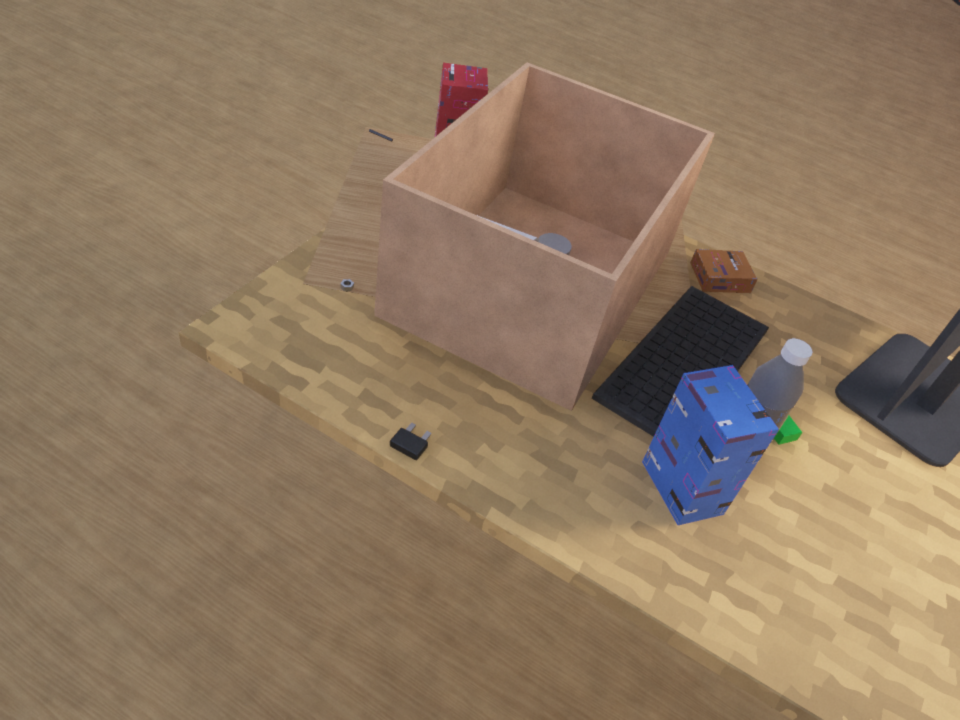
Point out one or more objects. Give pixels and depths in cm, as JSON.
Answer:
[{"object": "keyboard", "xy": [676, 352], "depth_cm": 111.9}]

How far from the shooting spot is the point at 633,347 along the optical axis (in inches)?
44.86

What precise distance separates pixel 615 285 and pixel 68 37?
272.2cm

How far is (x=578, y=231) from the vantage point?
4.289 feet

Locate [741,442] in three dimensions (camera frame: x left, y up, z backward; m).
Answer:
(-0.271, -0.085, -0.837)

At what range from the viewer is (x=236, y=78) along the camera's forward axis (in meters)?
2.803

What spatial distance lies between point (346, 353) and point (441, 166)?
0.278 meters

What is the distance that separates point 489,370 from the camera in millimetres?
1066

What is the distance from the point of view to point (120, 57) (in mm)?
2790

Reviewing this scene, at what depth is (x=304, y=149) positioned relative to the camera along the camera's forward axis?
256.0 cm

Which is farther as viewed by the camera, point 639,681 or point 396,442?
point 639,681

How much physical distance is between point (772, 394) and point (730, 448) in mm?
125

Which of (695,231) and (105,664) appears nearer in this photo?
(105,664)

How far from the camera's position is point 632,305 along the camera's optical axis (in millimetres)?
1153

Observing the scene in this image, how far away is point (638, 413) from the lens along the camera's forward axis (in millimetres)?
1033

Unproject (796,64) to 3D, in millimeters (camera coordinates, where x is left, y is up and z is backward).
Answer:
(-1394, 1302, -3561)

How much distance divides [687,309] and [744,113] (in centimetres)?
228.8

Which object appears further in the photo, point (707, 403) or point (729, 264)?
point (729, 264)
